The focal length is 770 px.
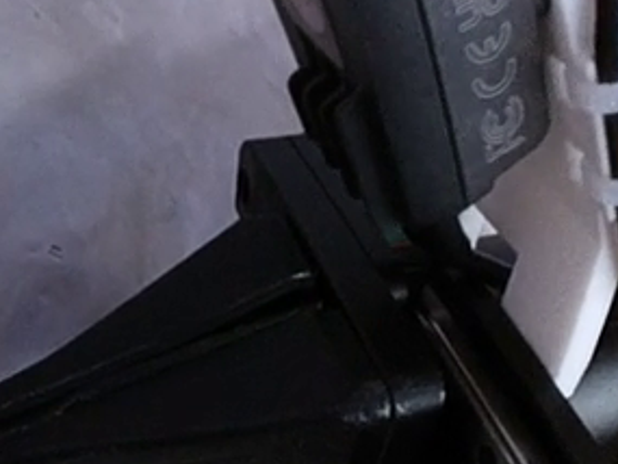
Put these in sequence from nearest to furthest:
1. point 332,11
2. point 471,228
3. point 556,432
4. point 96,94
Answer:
point 332,11, point 556,432, point 471,228, point 96,94

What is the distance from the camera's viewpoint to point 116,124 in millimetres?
186

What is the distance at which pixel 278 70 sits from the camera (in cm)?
25.2

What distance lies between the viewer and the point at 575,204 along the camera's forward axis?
0.102m

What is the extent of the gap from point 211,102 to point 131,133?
3.6 centimetres

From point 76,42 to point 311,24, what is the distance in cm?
11.2

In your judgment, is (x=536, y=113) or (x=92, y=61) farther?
(x=92, y=61)

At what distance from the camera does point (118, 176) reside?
18.3 cm

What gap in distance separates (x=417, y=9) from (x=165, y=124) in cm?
13.7

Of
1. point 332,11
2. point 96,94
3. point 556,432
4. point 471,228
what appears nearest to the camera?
point 332,11

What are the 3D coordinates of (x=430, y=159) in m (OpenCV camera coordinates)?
(0.014, -0.008, 0.085)

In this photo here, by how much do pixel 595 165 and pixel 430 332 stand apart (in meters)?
0.039

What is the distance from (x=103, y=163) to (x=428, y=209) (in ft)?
0.362

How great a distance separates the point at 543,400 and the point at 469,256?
0.027 m

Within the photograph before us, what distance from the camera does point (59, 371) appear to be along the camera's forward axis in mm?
114

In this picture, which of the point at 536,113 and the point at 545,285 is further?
the point at 545,285

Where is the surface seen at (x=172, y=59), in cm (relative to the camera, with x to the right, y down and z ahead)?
(-3.8, -4.9, 20.9)

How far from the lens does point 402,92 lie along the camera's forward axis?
7.8cm

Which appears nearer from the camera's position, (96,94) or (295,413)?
(295,413)

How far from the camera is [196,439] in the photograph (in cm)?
10.6

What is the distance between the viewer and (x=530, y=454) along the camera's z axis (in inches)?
4.11

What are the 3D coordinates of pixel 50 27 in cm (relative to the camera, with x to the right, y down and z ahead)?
(-6.2, -5.1, 17.5)

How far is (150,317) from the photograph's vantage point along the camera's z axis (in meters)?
0.120
